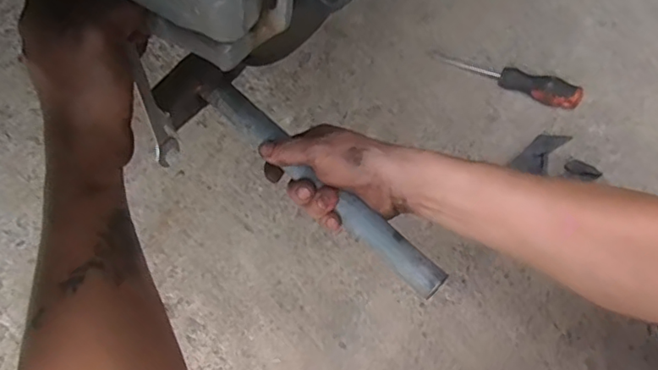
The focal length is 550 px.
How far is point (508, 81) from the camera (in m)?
0.695
